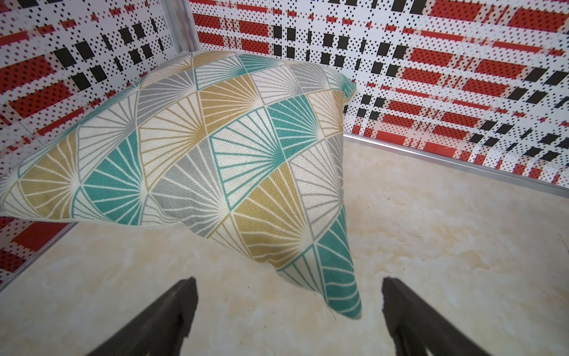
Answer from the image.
Can you confirm the pillow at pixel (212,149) lies to the right of the end effector? Answer yes or no.

no

How much does the wrist need to advance for the fingertips to be even with the pillow? Report lengths in cm.

12.2

For the hand to aim right at the pillow, up or down according to its camera?

up

